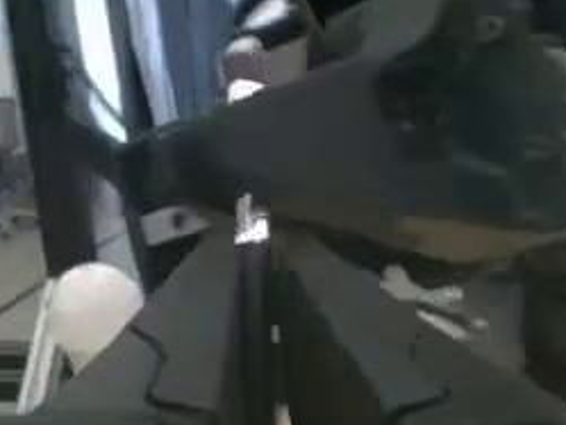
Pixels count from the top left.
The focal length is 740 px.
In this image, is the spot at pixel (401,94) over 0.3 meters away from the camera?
nope
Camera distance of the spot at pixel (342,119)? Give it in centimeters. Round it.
around 14 centimeters
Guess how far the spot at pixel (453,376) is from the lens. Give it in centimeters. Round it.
around 7 centimeters
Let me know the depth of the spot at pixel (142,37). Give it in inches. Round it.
around 190 inches
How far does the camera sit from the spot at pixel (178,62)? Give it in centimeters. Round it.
around 489 centimeters
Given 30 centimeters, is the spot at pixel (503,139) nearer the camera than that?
yep
